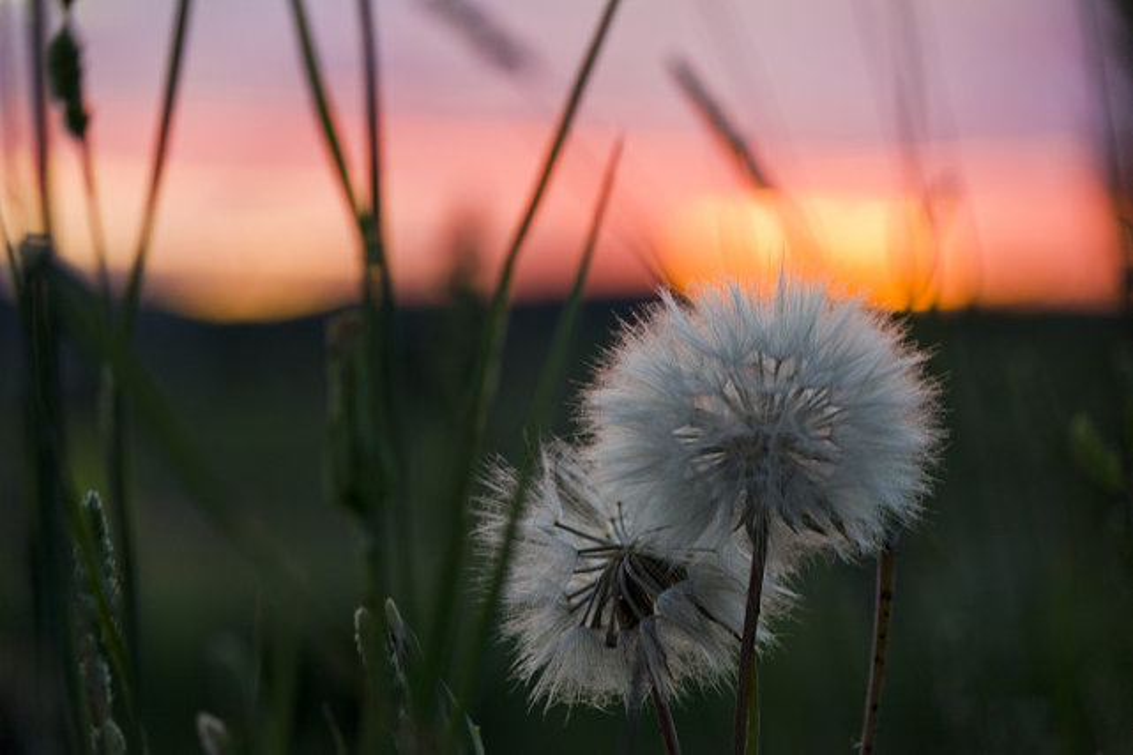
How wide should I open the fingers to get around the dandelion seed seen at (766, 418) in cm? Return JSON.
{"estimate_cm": 4.8}
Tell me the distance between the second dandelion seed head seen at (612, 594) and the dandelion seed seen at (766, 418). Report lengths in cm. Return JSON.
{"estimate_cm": 3.2}
